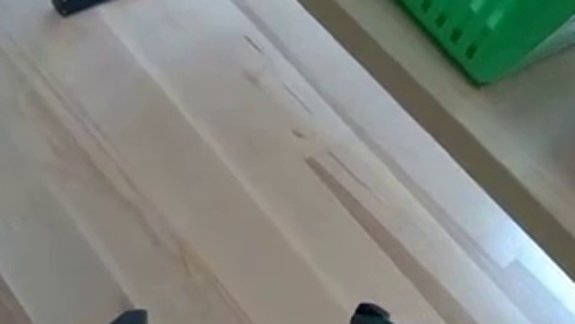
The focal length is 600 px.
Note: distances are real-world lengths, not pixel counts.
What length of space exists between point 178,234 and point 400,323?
12.7cm

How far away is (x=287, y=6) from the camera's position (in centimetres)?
43.9

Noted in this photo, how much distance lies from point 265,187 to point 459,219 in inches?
4.80

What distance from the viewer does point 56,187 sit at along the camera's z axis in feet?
0.98

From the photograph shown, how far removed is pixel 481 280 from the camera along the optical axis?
35.8 cm

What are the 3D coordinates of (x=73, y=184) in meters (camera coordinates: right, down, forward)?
(-0.113, 0.011, 0.303)

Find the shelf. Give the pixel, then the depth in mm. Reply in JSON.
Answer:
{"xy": [481, 137], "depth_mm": 196}

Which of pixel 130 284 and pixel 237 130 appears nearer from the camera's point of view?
pixel 130 284

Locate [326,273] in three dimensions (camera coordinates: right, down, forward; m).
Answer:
(0.020, 0.060, 0.325)

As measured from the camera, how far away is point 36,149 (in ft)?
1.01

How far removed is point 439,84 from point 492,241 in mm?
202

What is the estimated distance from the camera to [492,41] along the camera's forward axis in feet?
0.65

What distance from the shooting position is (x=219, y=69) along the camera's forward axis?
38.4 cm

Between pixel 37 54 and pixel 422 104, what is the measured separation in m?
0.24

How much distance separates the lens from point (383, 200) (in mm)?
367

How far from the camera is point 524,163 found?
19.5cm

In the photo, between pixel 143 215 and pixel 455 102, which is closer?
pixel 455 102

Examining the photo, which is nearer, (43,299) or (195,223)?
(43,299)
